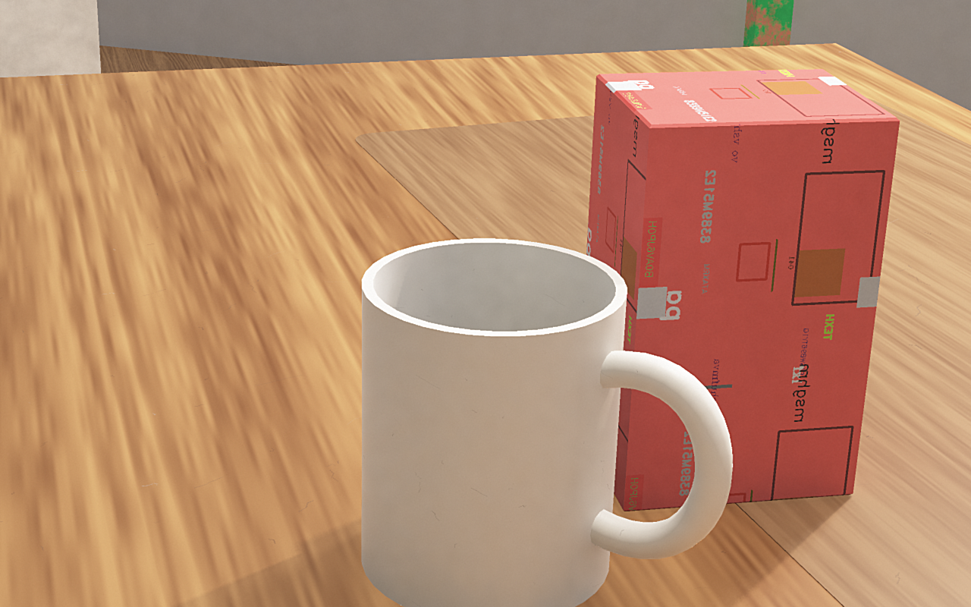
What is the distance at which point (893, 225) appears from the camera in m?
0.77

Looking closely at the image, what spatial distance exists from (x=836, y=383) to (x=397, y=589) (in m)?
0.15

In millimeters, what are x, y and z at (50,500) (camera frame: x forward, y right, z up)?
(514, -133, -60)

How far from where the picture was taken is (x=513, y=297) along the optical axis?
19.51 inches

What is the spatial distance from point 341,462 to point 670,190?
0.472ft

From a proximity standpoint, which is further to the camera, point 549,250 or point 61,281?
point 61,281

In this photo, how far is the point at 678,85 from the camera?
512 millimetres

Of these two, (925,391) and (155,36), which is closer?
(925,391)

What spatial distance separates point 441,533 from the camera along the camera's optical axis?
17.70 inches

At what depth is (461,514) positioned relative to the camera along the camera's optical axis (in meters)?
0.45

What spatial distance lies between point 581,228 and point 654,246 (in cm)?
27.3

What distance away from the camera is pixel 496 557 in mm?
450

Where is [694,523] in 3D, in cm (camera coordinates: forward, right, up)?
(44.4, 5.5, -5.8)

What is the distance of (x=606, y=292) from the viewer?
0.47m

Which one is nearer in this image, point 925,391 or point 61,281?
point 925,391

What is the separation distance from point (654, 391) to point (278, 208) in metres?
0.37

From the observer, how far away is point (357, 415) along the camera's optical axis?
0.57 meters
